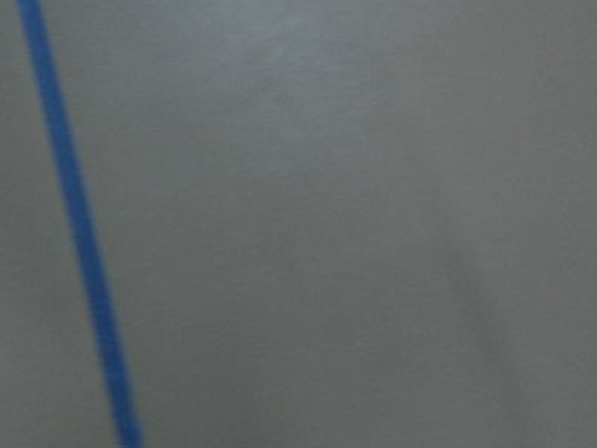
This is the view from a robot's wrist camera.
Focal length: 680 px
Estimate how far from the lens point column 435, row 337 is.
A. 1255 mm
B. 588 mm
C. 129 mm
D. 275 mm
D
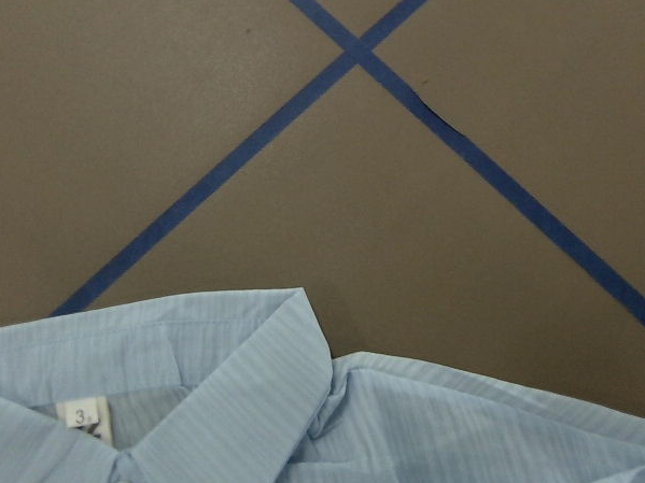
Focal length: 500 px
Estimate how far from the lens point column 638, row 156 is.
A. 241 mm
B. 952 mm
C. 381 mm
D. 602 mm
A
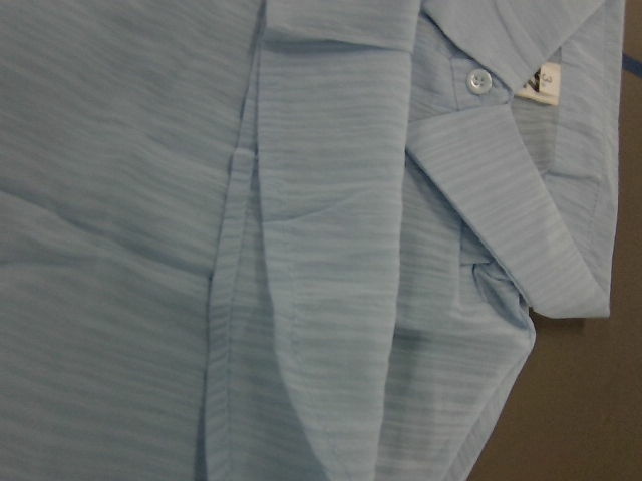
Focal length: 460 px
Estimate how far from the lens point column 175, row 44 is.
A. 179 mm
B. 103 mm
A
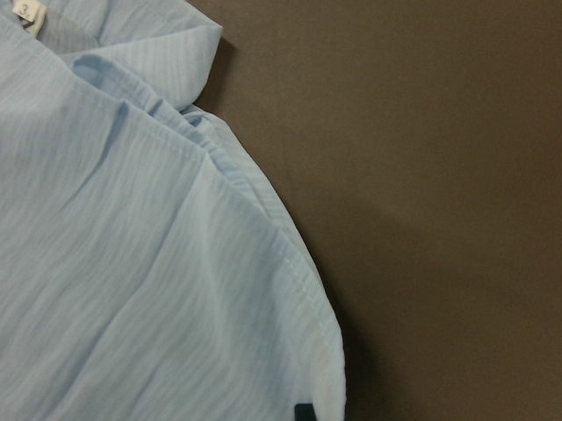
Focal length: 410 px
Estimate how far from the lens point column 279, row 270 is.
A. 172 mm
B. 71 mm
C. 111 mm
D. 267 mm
A
